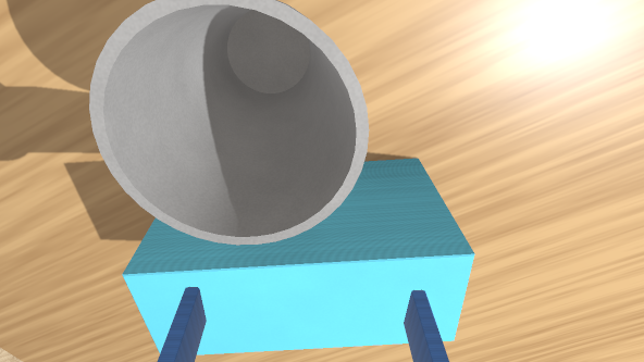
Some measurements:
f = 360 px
Operator: Say how much deeper the spot at pixel (361, 187) sits than the block at (316, 272). [centimeters] Digits only.
Robot: 4.3
Operator: Give me the difference in range between the cup at (228, 115) and the spot at pixel (99, 105), the first being farther. [centimeters] Digits only.
Robot: 7.0
Operator: Estimate the true distance between the cup at (228, 115) and the block at (316, 272). [centimeters] Digits only.
Robot: 7.4
Operator: How far back from the lens is the spot at pixel (147, 159)? [centimeters] Digits only.
Robot: 9.7
Operator: i need the depth for the spot at pixel (345, 25)
[centimeters] Digits only.
Robot: 17.0
